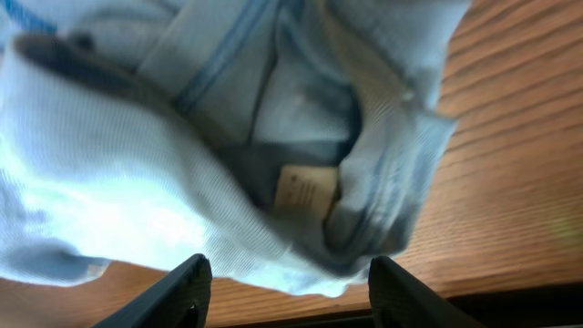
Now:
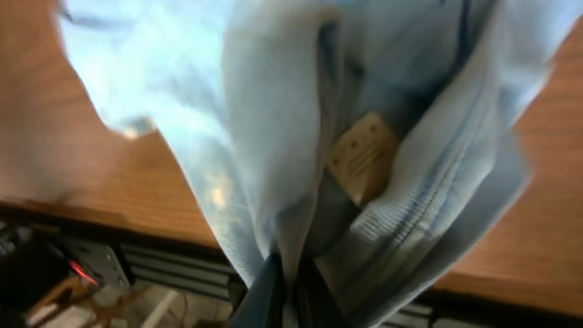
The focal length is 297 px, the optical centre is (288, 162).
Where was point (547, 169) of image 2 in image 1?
[500, 172]
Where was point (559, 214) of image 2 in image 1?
[533, 205]
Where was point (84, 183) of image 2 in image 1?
[89, 313]
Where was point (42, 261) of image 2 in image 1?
out of view
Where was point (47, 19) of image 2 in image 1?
out of view
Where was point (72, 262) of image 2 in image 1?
out of view
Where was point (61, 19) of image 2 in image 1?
out of view
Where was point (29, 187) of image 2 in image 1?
out of view
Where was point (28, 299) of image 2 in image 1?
out of view
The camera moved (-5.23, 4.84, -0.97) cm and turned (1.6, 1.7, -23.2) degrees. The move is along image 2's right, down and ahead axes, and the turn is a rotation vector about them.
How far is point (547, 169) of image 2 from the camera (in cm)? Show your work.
In image 1: (500, 172)
Lens distortion: small
Without the rotation = (500, 172) rotated by (-1.6, -1.7, 23.2) degrees = (466, 260)
Disparity in y = 260 - 169 = 91 px
Pixels from centre = 260 - 162 = 98 px
Depth = (focal length × move down - pixels from centre × move ahead) / disparity = (297 × 4.84 - 98 × (-0.97)) / 91 = (1437.48 - (-95.06)) / 91 = 1532.54 / 91 = 16.8 cm
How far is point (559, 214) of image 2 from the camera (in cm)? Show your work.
In image 1: (533, 205)
Lens distortion: small
Without the rotation = (533, 205) rotated by (-1.6, -1.7, 23.2) degrees = (483, 302)
Disparity in y = 302 - 214 = 88 px
Pixels from centre = 302 - 162 = 140 px
Depth = (focal length × move down - pixels from centre × move ahead) / disparity = (297 × 4.84 - 140 × (-0.97)) / 88 = (1437.48 - (-135.8)) / 88 = 1573.28 / 88 = 17.9 cm
